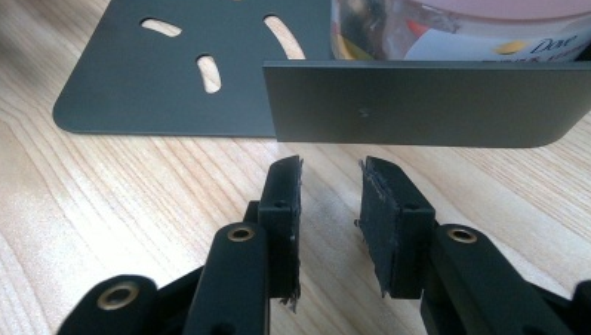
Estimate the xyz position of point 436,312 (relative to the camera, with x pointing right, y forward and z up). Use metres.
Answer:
(0.029, 0.066, -0.030)

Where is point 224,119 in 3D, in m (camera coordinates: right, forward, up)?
(-0.030, 0.136, 0.020)

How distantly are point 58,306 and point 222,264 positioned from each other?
85 millimetres

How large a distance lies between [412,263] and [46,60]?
19.2cm

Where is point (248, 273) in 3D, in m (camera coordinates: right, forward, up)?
(-0.008, 0.056, -0.018)

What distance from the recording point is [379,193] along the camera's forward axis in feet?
0.258

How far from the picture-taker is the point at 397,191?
74mm

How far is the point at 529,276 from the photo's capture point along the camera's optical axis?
0.326ft

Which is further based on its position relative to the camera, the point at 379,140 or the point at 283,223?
the point at 379,140

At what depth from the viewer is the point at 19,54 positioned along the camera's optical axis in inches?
6.54

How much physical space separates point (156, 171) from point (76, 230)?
1.36 inches

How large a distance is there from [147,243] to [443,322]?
0.315ft

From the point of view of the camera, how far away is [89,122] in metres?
0.140

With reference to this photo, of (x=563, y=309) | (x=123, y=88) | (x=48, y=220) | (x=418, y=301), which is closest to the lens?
(x=563, y=309)

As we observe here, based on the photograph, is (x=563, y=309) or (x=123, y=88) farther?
(x=123, y=88)

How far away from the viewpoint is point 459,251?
61 millimetres

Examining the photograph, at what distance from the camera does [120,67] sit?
15.5 cm

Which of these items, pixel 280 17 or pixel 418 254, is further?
pixel 280 17

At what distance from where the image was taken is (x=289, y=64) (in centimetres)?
9.3

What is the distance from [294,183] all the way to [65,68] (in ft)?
0.485

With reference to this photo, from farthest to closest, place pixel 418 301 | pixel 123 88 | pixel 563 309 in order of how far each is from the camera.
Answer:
1. pixel 123 88
2. pixel 418 301
3. pixel 563 309

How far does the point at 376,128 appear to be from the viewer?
0.381 ft

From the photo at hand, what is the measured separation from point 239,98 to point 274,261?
0.089 meters
